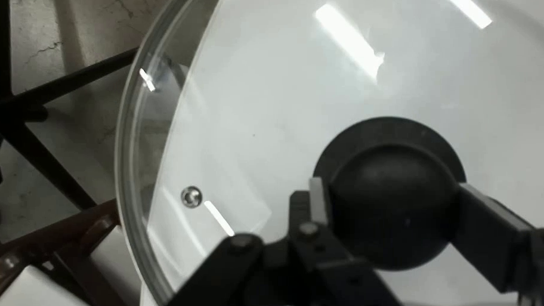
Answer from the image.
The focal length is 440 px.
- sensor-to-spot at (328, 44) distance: 0.22 m
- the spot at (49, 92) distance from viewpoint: 0.97 m
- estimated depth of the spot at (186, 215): 0.24 m
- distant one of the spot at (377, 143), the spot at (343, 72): the spot at (343, 72)
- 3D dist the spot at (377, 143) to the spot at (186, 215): 0.12 m
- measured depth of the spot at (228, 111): 0.23 m
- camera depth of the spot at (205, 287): 0.10 m
